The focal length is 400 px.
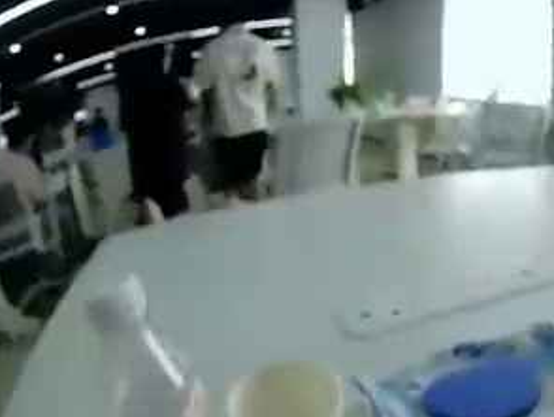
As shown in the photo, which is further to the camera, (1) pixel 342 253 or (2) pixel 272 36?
(2) pixel 272 36

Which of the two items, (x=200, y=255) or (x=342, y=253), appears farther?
(x=200, y=255)

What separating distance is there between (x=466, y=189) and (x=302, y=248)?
46.5 cm

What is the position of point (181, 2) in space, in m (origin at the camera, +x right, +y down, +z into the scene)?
(-1.575, -2.882, 5.077)

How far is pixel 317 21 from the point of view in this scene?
5.362 metres

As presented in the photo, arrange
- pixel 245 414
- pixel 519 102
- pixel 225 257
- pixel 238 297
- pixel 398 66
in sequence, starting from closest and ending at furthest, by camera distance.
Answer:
pixel 245 414
pixel 238 297
pixel 225 257
pixel 519 102
pixel 398 66

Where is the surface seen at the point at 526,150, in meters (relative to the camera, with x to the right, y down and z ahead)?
(1.536, -0.438, 2.182)

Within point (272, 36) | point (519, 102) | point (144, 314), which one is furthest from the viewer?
point (272, 36)

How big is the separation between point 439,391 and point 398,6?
573.7 centimetres

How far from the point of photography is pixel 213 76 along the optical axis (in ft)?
8.094

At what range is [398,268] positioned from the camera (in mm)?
522

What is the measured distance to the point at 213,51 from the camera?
8.028ft

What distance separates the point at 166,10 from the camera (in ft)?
16.986

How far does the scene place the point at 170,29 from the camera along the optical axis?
5.697m

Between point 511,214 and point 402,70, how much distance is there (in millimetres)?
4936

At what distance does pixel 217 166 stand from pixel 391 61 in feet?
12.549

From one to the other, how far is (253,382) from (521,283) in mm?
369

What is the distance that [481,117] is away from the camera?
238.1 centimetres

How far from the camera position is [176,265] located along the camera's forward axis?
67.8 centimetres

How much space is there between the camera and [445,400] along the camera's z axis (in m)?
0.262

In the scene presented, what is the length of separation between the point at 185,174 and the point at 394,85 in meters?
3.910

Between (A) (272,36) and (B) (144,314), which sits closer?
(B) (144,314)

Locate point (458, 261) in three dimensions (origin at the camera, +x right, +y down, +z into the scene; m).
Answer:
(0.251, 0.070, 0.512)
